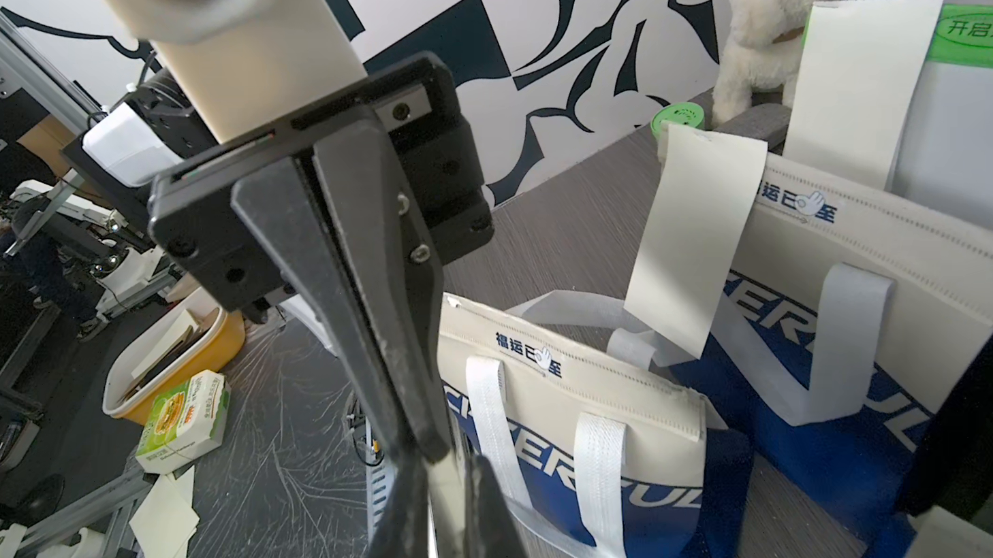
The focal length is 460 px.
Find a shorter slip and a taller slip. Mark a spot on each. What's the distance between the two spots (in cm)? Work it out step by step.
Shorter slip: pixel (694, 240), depth ≈ 31.1 cm
Taller slip: pixel (857, 93), depth ≈ 32.5 cm
Difference in the image plane ≈ 15.7 cm
Depth difference = 32.5 − 31.1 = 1.4 cm
Straight-line distance = √(difference in the image plane² + depth difference²) = √(15.7² + 1.4²) = 15.8 cm
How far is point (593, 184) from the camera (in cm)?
71.1
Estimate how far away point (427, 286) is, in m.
0.152
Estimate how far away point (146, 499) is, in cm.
68.5
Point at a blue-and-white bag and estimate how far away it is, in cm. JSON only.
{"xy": [877, 284], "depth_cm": 23.1}
